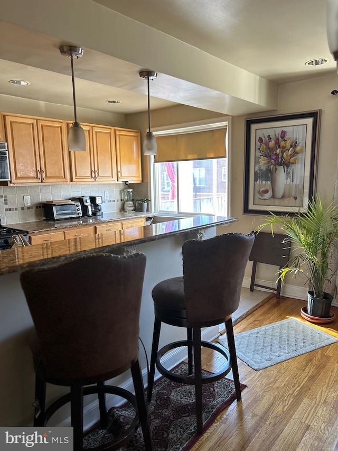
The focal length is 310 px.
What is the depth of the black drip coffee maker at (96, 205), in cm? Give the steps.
Edges: (95, 195), (96, 215)
True span ≈ 29.8 cm
Apparent span = √((96 − 95)² + (215 − 195)²) = 20 px
Depth = focal length × true span ÷ apparent span = 310 × 29.8 ÷ 20 = 461.9 cm
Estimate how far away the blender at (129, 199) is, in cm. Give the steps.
Edges: (127, 188), (129, 211)
True span ≈ 39.9 cm
Apparent span = √((129 − 127)² + (211 − 188)²) = 23 px
Depth = focal length × true span ÷ apparent span = 310 × 39.9 ÷ 23 = 537.8 cm
